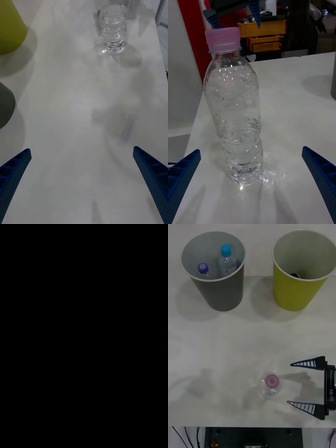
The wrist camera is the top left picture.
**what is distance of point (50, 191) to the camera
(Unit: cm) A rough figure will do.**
32 centimeters

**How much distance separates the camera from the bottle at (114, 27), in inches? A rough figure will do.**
13 inches

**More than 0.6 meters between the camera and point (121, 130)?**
No

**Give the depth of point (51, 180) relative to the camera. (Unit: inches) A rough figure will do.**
13 inches

